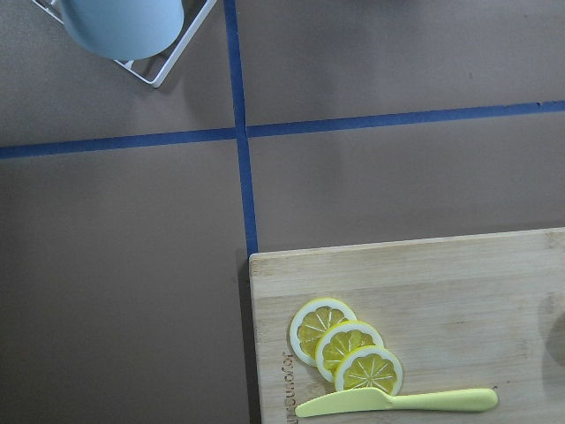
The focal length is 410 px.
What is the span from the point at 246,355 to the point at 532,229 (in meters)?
0.279

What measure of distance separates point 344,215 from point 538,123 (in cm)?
19.2

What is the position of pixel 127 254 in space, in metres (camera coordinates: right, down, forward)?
(-0.134, 0.035, 0.354)

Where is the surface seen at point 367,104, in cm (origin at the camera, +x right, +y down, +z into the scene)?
(7.4, -9.6, 35.8)

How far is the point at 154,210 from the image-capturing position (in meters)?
0.354

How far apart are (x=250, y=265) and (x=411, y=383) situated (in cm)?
17.3

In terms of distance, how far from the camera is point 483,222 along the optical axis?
0.366 metres

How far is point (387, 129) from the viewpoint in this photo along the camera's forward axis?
0.360 metres

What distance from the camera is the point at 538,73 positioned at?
0.363 meters

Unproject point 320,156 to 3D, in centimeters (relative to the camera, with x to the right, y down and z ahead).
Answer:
(3.3, -5.0, 35.8)

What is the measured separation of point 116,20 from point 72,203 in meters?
0.175

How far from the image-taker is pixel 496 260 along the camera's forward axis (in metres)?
0.352

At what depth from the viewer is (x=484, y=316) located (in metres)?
0.354

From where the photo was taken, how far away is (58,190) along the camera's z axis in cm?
35.0

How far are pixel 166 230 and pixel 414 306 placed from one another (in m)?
0.222

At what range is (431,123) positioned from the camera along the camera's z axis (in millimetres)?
361

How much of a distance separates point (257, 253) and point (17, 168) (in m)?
0.216

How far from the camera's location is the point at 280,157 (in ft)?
1.171
